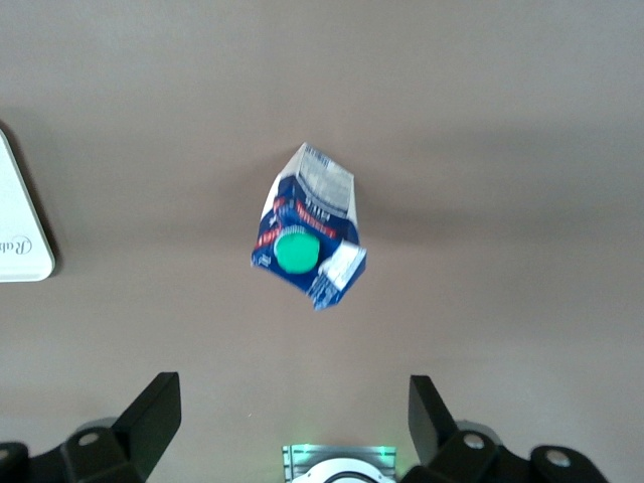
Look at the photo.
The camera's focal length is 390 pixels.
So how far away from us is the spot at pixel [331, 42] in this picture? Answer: I'd say 40 centimeters.
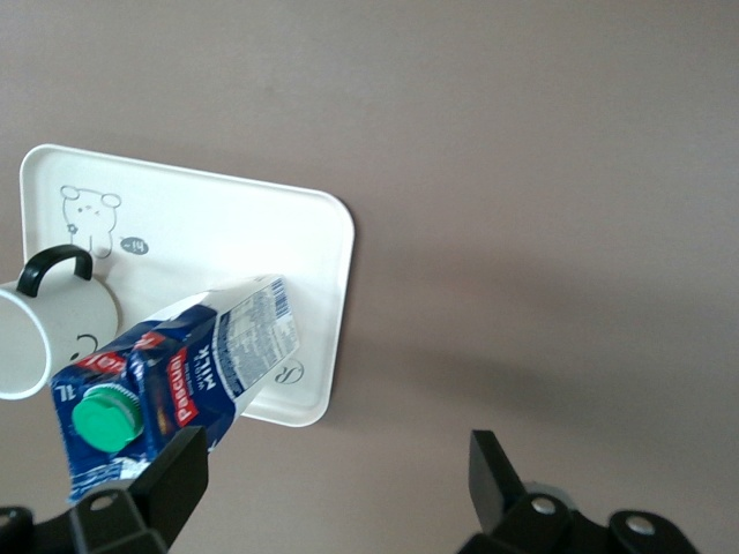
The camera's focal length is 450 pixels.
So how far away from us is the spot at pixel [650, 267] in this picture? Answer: I'd say 35 centimeters.
